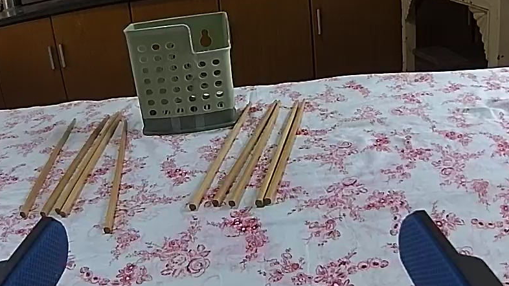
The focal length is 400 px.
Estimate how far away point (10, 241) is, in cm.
32.3
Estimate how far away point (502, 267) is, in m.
0.23
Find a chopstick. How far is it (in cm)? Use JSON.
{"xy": [229, 140], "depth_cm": 48.2}
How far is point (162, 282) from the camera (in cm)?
27.4
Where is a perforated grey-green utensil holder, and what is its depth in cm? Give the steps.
Location: (182, 55)
Endpoints: (135, 81), (230, 67)
Size in the image = √((230 - 135)² + (81 - 67)²) = 96 px
Actual size ≈ 12.4 cm
Distance = focal length · actual size / size in the image = 400 · 12.4 / 96 = 51.7 cm
